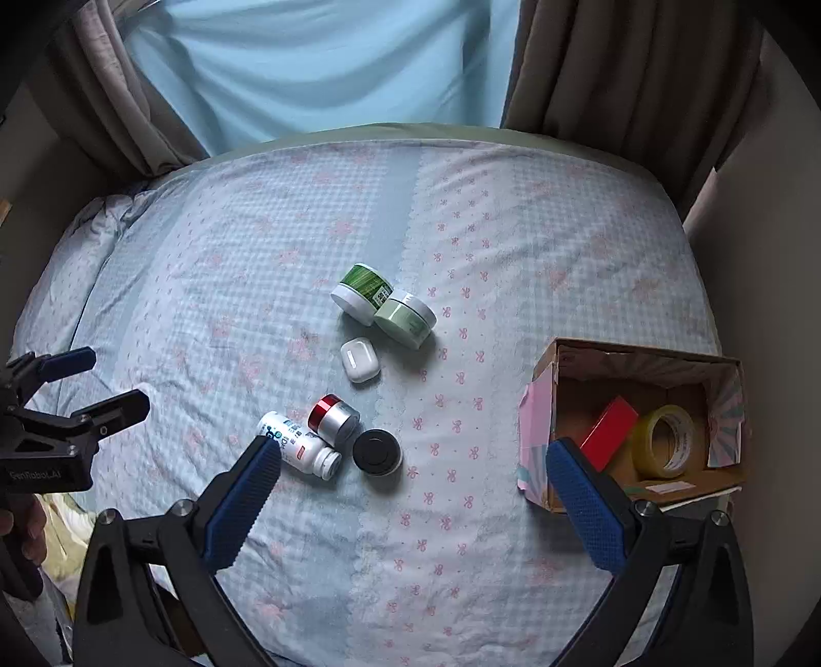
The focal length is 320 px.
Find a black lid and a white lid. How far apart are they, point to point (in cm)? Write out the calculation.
Black lid: pixel (377, 452), depth ~ 33.3 cm
White lid: pixel (356, 299), depth ~ 38.2 cm
Gap in the image plane ~ 17.7 cm
Depth gap = 38.2 - 33.3 = 4.9 cm
Distance = sqrt(gap in the image plane**2 + depth gap**2) = sqrt(17.7**2 + 4.9**2) = 18.4 cm
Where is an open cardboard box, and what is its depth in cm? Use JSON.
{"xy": [642, 359], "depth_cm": 29.6}
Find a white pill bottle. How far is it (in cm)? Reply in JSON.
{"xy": [296, 445], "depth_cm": 34.0}
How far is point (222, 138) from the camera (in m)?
0.829
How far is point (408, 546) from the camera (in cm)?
32.4
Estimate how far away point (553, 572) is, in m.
0.285
